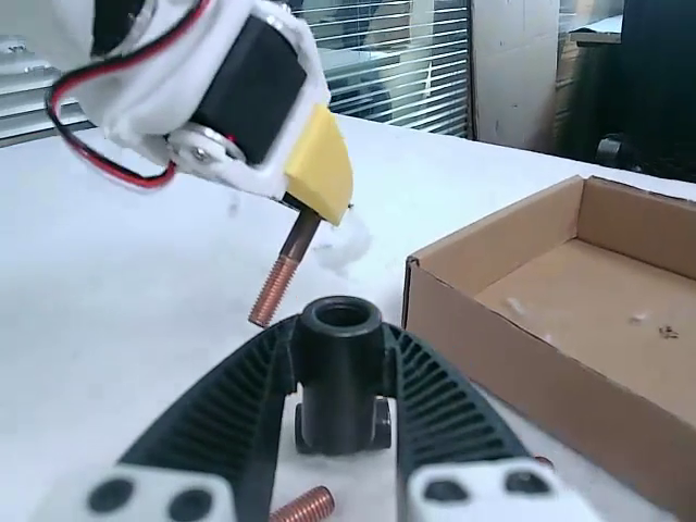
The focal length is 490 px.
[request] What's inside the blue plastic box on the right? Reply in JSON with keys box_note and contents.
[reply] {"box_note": "the box is brown cardboard, not blue plastic", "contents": "mostly empty, just a few small bits on the bottom"}
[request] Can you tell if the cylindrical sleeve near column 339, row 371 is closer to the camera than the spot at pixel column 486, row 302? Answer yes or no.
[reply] Yes.
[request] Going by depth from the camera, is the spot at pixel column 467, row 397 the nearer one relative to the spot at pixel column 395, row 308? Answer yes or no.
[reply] Yes.
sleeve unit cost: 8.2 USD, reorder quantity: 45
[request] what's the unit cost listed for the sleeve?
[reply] 8.2 USD
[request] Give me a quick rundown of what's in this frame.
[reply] Two dark gripper fingers reach in from the bottom and hold a black cylinder with an open top over a white surface. At upper left, a white robot arm with a yellow tip holds a copper-coloured threaded rod pointing down. An open cardboard box sits on the right, with window blinds in the background.
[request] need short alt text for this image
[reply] Two robot grippers holding a black sleeve and a threaded rod
